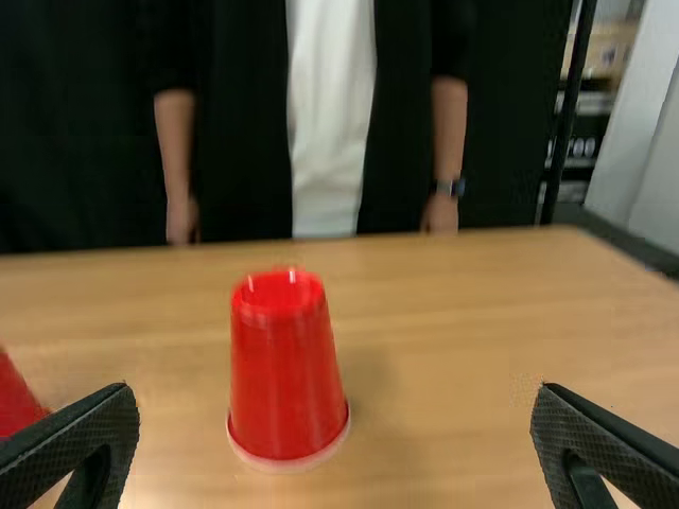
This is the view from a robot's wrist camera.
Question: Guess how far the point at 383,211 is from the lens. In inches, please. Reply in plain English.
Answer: Relative to the camera, the point at 383,211 sits at a depth of 26.9 in.

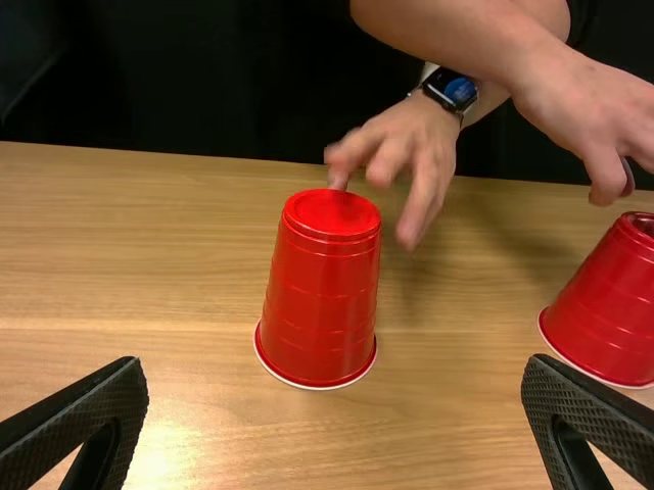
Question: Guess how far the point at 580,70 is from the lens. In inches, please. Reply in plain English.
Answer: Relative to the camera, the point at 580,70 sits at a depth of 11.4 in.

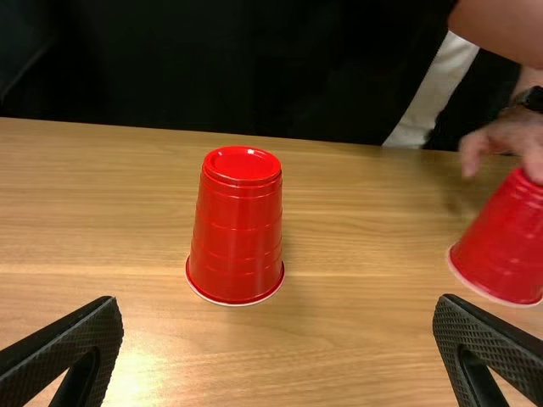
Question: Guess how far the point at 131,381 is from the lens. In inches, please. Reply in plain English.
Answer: Relative to the camera, the point at 131,381 sits at a depth of 8.6 in.

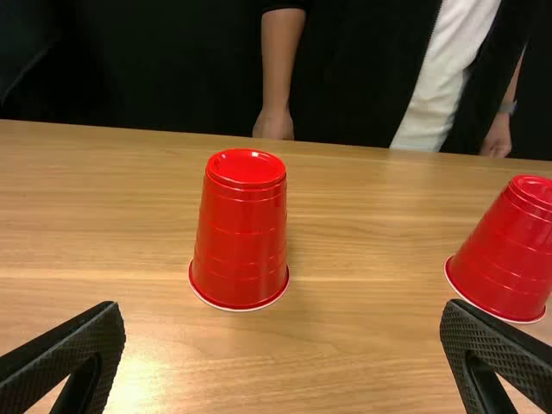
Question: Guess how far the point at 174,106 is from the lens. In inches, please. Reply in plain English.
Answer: Relative to the camera, the point at 174,106 sits at a depth of 25.8 in.

